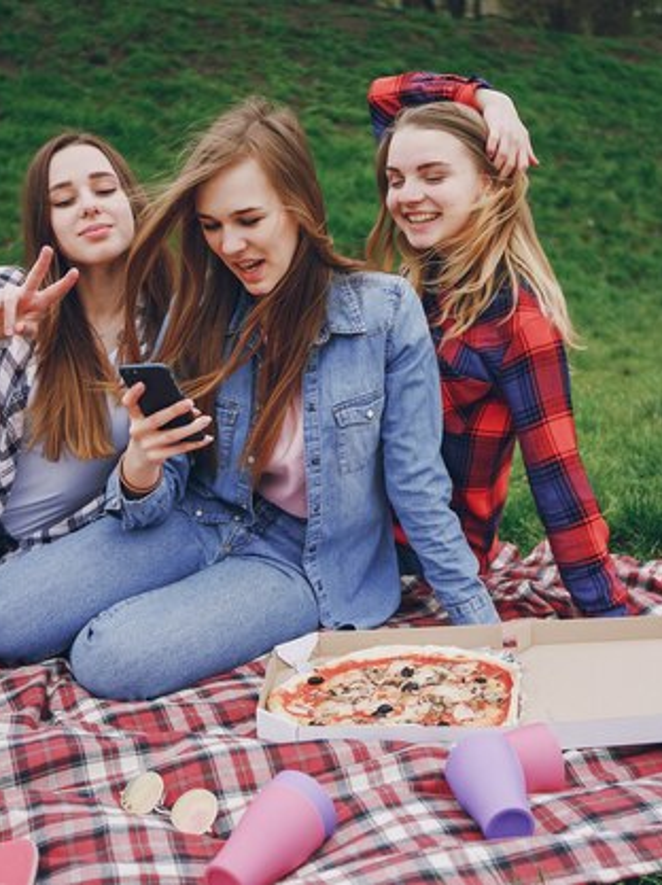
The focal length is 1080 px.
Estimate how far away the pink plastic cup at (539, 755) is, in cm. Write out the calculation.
Endpoints: (526, 725), (552, 792)
Actual size ≈ 16.1 cm
Size in pixels = √((552 - 526)² + (792 - 725)²) = 72 px
Distance = focal length · actual size / size in pixels = 1080 · 16.1 / 72 = 241.5 cm
